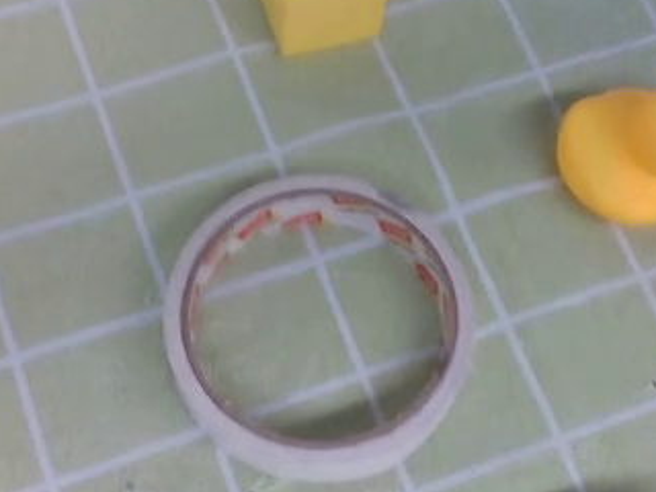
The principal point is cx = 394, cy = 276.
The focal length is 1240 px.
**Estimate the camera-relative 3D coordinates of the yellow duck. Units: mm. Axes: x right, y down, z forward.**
(79, -41, 401)

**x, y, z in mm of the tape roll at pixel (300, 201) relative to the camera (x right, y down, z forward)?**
(-31, -25, 401)

